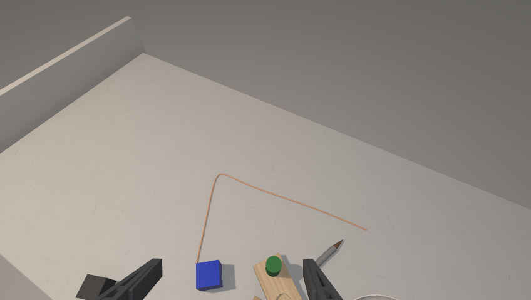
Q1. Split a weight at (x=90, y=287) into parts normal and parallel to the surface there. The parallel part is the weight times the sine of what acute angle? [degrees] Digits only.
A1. 0

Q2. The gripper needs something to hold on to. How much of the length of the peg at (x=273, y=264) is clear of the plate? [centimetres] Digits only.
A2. 4.4

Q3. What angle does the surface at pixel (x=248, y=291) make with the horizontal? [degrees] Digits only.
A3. 0

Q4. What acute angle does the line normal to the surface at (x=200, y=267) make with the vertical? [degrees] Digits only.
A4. 0

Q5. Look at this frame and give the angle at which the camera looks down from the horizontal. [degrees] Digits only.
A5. 55

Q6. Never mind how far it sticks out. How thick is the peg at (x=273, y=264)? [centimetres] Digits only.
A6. 2.8

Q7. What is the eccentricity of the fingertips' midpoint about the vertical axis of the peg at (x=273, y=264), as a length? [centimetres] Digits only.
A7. 7.4

